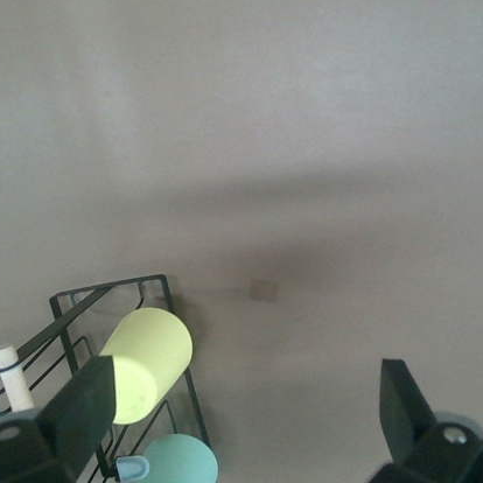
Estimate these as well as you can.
gripper tip distance to the yellow cup:
9.5 inches
